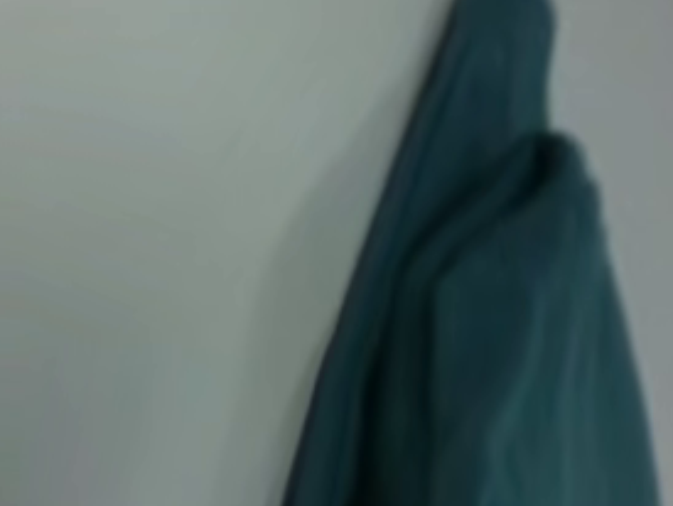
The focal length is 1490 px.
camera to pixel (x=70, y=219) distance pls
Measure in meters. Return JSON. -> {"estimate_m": 0.169}
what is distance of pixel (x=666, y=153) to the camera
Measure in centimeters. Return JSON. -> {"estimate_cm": 54.9}
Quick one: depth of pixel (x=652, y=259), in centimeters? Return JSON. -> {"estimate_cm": 51.2}
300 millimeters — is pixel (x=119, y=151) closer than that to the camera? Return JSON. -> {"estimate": true}
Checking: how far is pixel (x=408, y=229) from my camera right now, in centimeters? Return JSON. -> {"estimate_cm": 26.8}
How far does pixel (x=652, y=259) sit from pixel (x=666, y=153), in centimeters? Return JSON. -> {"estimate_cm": 5.4}
